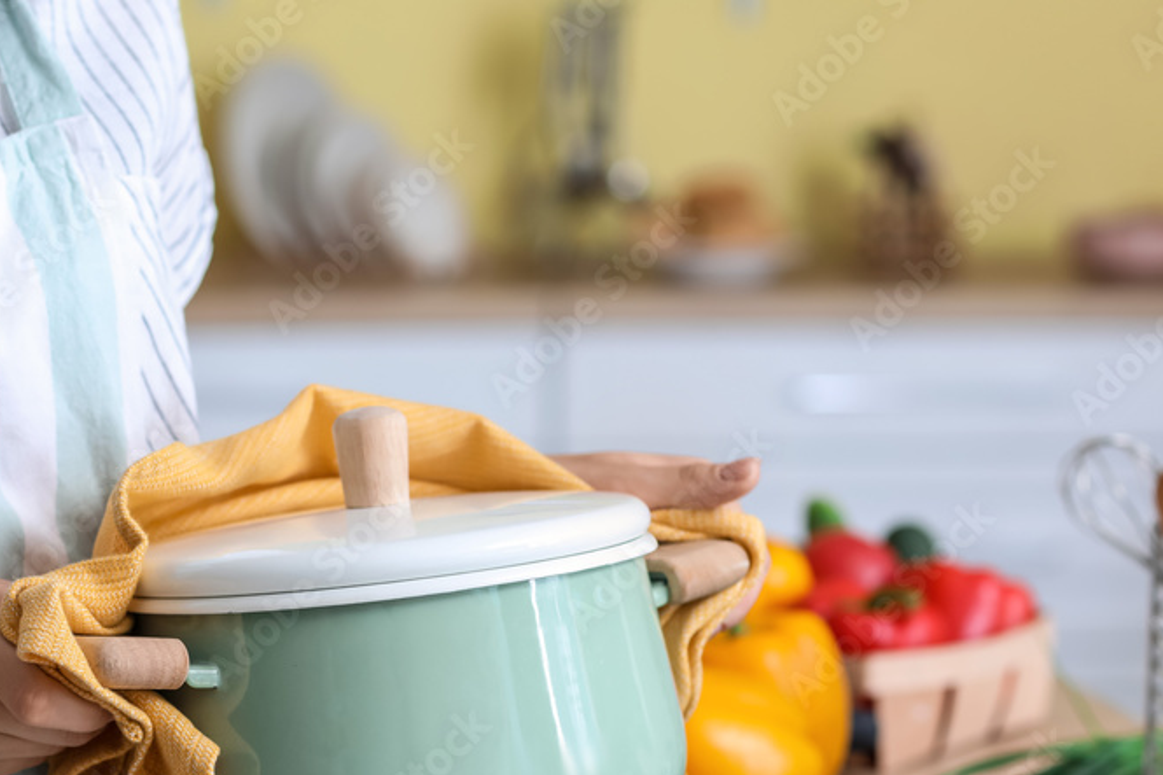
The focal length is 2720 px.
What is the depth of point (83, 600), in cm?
110.4
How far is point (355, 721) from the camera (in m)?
1.11
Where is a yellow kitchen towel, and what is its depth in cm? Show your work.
Pixel: (240, 495)
Edges: (35, 663), (738, 511)
Apparent size = sqrt((738 - 35)^2 + (663 - 511)^2) = 719 px
Actual size: about 32.1 cm
Distance = focal length * actual size / apparent size = 2720 * 32.1 / 719 = 121.4 cm
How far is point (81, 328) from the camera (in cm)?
125.2
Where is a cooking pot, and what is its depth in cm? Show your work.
Pixel: (417, 681)
Edges: (112, 686), (742, 576)
Apparent size = sqrt((742 - 112)^2 + (686 - 576)^2) = 640 px
Actual size: about 26.2 cm
Distance = focal length * actual size / apparent size = 2720 * 26.2 / 640 = 111.3 cm
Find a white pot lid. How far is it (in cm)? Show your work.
Pixel: (390, 550)
Edges: (139, 581), (646, 522)
Apparent size = sqrt((646 - 139)^2 + (581 - 522)^2) = 510 px
Actual size: about 20.8 cm
Distance = focal length * actual size / apparent size = 2720 * 20.8 / 510 = 110.9 cm
